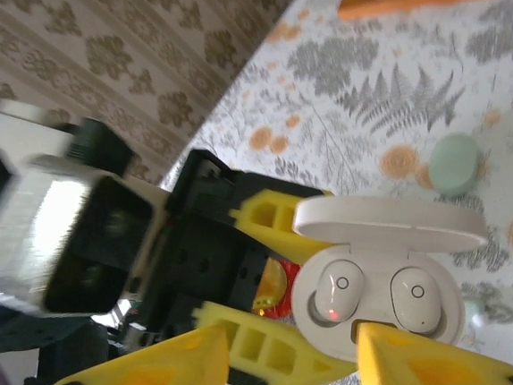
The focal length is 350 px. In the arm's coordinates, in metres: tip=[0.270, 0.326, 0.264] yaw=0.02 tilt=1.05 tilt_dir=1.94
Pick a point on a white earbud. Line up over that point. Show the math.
White earbud: pixel (340, 284)
Where the gripper would land: (339, 353)
Offset right in the picture ≈ 0.005 m
Offset up in the picture ≈ 0.021 m
Picture right, in the arm's axes = (cos(yaw), sin(yaw)) = (cos(0.02), sin(0.02)) = (1.000, 0.020)
Picture up, in the arm's axes = (-sin(yaw), cos(yaw)) = (-0.020, 1.000)
Move = offset right × picture right + offset up × picture up = 0.005 × (1.000, 0.020) + 0.021 × (-0.020, 1.000) = (0.005, 0.021) m
Goal = tip + move = (0.270, 0.326) + (0.005, 0.021) = (0.275, 0.347) m
Distance to move = √(0.005² + 0.021²) = 0.022 m
Lined up to begin with (within 0.02 m)? 0.022 ≥ 0.02, so no
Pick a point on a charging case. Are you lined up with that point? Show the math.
Charging case: pixel (386, 235)
Where the gripper would land: (339, 353)
Offset right in the picture ≈ 0.026 m
Offset up in the picture ≈ 0.030 m
Picture right, in the arm's axes = (cos(yaw), sin(yaw)) = (cos(0.02), sin(0.02)) = (1.000, 0.020)
Picture up, in the arm's axes = (-sin(yaw), cos(yaw)) = (-0.020, 1.000)
Move = offset right × picture right + offset up × picture up = 0.026 × (1.000, 0.020) + 0.030 × (-0.020, 1.000) = (0.025, 0.031) m
Goal = tip + move = (0.270, 0.326) + (0.025, 0.031) = (0.295, 0.357) m
Distance to move = √(0.025² + 0.031²) = 0.040 m
Lined up (within 0.02 m)? 0.040 ≥ 0.02, so no
